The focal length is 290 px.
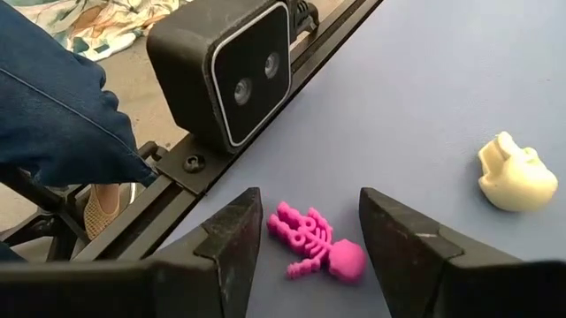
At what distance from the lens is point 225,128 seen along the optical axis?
0.092 m

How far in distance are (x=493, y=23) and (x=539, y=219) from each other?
14.2cm

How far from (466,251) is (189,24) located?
88 mm

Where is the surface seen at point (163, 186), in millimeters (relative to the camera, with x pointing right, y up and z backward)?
(-45, -10, -106)

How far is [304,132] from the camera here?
131mm

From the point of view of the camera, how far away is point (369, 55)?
164 mm

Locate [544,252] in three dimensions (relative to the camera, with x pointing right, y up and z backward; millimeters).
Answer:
(95, -33, -103)

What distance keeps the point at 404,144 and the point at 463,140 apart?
2.9 cm

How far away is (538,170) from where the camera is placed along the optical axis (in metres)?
0.102

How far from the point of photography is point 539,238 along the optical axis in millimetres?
106

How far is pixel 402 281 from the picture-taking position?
7.6 cm

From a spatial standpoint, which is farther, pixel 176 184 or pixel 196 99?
pixel 176 184

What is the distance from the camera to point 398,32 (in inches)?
7.00

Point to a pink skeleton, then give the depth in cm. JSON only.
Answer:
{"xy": [315, 245], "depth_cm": 9.2}

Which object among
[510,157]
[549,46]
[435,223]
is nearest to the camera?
[435,223]

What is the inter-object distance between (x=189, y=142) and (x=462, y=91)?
0.459 ft

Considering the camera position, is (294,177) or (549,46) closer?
(294,177)

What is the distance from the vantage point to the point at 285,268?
0.097 metres
